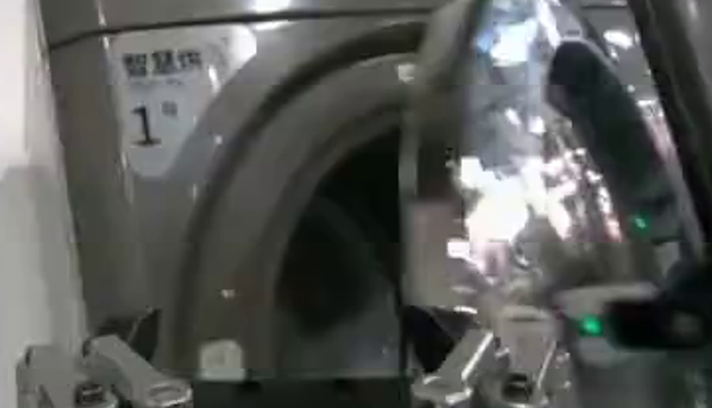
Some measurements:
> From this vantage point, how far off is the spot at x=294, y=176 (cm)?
About 54.9 centimeters from the camera.
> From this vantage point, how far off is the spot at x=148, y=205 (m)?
About 0.483 meters.
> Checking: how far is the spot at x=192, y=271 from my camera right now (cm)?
About 49.0 centimeters from the camera.
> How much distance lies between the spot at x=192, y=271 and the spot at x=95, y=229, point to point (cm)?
That's roughly 8.1 centimeters.
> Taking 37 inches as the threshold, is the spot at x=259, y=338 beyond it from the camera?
no
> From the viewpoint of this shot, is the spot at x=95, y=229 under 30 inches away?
yes
